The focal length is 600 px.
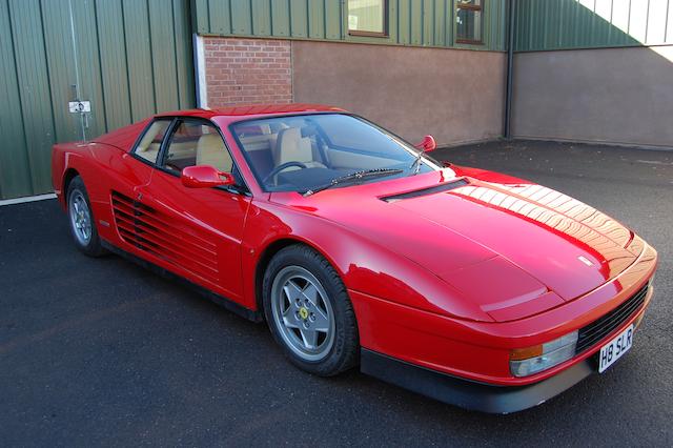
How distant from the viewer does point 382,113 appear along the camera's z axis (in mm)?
11297

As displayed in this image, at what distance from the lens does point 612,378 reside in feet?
9.88

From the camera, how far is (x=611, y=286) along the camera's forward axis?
2.71 meters

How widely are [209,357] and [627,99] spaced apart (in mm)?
11765

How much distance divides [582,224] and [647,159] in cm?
878

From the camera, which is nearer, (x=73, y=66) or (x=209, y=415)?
(x=209, y=415)

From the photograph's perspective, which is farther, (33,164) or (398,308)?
(33,164)

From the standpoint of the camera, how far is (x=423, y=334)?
98.4 inches

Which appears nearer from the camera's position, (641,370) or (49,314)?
(641,370)

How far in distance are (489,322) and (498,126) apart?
1263 centimetres

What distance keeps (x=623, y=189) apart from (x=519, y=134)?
652 centimetres

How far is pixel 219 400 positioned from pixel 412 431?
950 millimetres

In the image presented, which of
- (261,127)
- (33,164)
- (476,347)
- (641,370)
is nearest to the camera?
(476,347)

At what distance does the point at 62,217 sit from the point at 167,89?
8.34 feet

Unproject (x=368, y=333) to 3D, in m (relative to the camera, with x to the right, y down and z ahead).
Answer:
(0.15, 0.50, 2.72)

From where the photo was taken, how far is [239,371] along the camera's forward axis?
320 centimetres

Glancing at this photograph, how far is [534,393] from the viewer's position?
2.44m

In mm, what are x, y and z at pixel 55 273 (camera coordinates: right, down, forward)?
(-2266, 402, 4836)

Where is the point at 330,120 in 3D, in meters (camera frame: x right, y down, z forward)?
(-0.04, -0.72, 4.19)

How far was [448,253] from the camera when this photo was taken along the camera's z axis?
270 cm

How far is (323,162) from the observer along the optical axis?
12.3ft

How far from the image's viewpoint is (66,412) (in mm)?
2828

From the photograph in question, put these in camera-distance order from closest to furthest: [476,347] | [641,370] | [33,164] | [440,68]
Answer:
[476,347]
[641,370]
[33,164]
[440,68]
